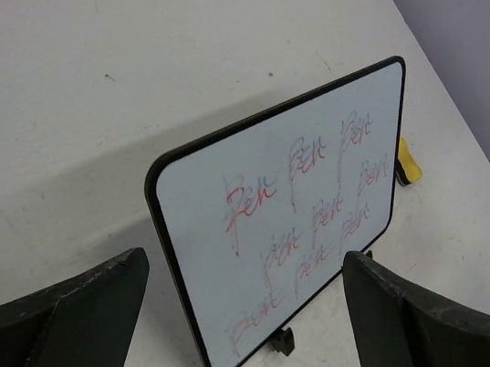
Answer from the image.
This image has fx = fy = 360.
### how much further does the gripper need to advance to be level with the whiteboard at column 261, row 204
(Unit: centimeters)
9.6cm more.

